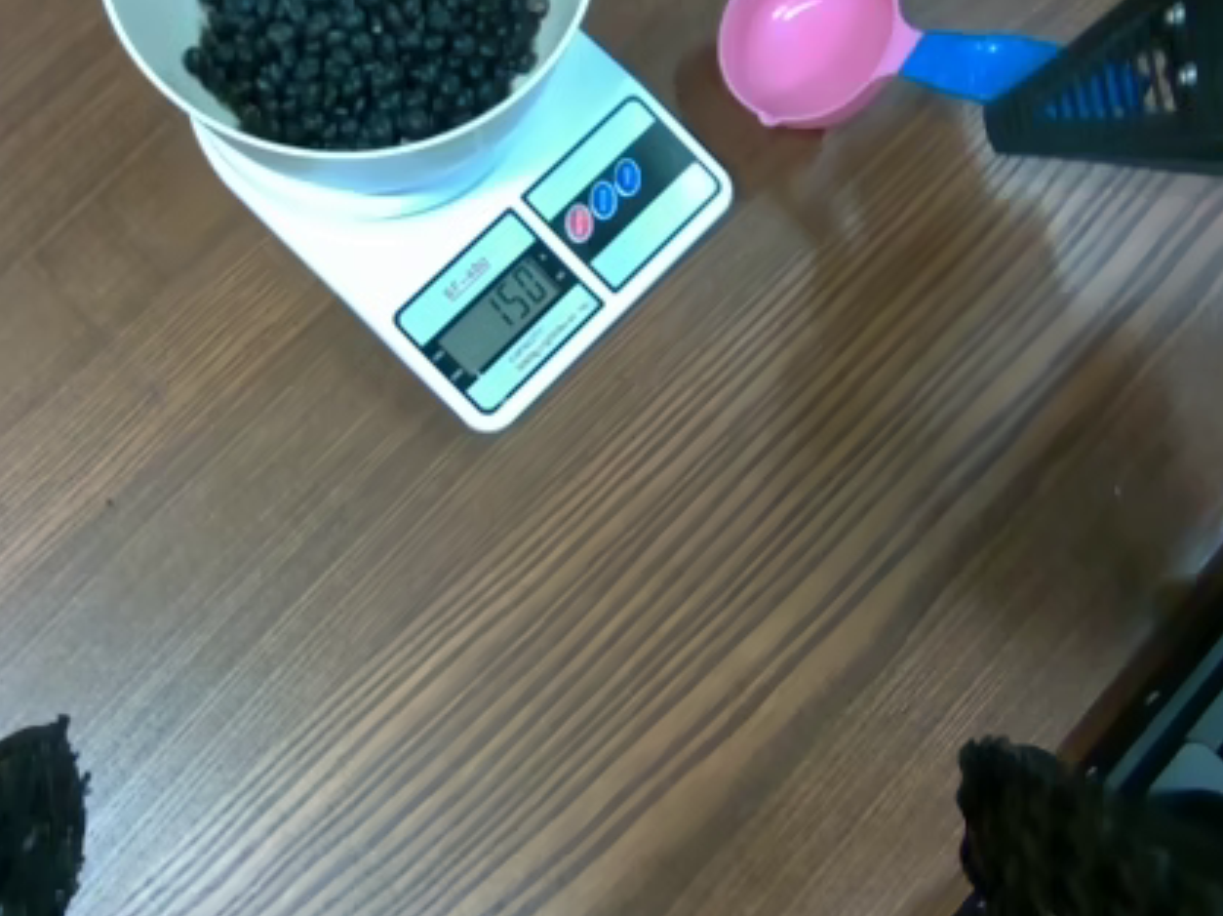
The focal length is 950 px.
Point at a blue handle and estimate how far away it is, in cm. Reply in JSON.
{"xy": [972, 65], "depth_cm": 35.7}
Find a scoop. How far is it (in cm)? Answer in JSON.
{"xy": [817, 39], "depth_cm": 39.1}
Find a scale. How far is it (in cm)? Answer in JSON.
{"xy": [493, 270], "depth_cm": 38.1}
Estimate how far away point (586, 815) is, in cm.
36.9
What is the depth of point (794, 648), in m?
0.384
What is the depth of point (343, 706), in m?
0.370
